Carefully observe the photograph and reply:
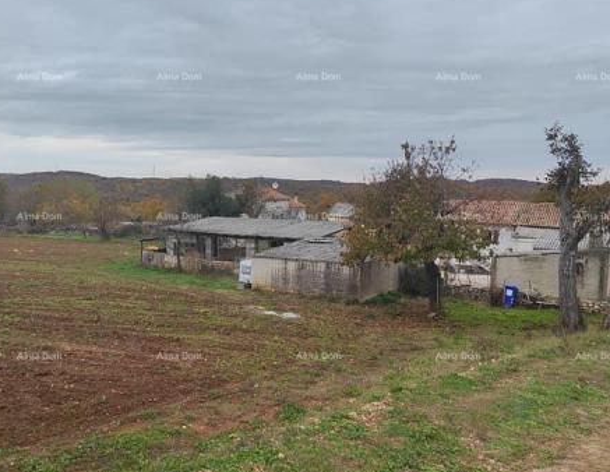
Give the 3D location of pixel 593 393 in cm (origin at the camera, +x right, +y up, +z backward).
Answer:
(508, -276, -1133)

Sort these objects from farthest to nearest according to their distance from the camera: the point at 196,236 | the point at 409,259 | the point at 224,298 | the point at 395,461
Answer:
the point at 196,236 > the point at 224,298 > the point at 409,259 > the point at 395,461

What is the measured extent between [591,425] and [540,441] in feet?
4.37

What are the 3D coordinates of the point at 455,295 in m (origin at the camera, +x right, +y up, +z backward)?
(6.62, -2.61, -27.92)

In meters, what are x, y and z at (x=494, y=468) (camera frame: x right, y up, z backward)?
(2.31, -2.83, -7.82)

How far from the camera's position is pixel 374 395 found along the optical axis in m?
11.1

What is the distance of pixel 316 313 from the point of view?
23.3 meters

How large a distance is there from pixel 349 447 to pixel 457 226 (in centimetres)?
1429

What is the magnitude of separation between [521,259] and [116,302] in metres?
16.5

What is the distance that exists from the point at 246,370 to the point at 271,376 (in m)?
0.79

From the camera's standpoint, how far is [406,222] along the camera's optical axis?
21542mm

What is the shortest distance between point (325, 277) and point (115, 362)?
13445 mm

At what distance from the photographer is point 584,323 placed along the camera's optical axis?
20.6 metres

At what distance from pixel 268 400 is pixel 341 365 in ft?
11.6

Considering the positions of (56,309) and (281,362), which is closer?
(281,362)

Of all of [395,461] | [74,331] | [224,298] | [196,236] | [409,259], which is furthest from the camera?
[196,236]

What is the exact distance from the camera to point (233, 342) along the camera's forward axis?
17.5m

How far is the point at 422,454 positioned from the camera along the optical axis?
8.10m

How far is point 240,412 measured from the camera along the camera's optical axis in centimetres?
1105

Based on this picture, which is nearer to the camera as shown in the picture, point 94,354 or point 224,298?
point 94,354

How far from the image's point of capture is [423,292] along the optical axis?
2935 centimetres

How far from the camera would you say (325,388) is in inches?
502

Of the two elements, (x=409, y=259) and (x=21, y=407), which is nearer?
(x=21, y=407)
